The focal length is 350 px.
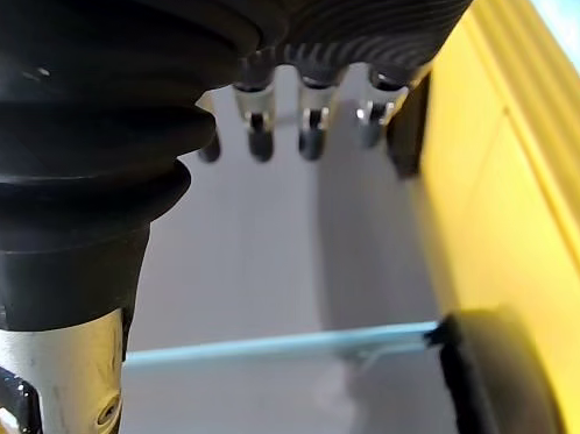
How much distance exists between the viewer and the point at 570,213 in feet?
0.74

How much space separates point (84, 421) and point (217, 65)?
8.6 centimetres

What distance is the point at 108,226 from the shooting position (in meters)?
0.06

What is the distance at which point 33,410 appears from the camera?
72 mm

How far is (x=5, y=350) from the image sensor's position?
6.4 cm

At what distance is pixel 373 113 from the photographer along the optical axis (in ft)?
0.51

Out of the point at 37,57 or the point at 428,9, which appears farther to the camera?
the point at 428,9

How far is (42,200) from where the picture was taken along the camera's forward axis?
50 millimetres

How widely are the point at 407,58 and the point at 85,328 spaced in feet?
0.34

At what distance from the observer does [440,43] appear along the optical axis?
0.308ft

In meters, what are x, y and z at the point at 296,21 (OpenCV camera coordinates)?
(0.002, -0.046, 0.082)

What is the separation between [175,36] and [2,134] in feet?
0.09

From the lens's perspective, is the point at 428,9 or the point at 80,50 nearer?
the point at 80,50

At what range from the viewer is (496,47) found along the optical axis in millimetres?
289

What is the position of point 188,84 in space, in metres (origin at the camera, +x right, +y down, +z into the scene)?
(-0.018, -0.023, 0.060)

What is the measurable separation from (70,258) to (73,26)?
0.04m

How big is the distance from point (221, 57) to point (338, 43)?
0.136 feet

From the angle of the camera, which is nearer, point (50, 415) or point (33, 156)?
point (33, 156)

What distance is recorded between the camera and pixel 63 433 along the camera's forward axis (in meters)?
0.08

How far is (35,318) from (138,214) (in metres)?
0.03

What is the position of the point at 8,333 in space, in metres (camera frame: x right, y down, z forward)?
(-0.052, 0.022, 0.062)
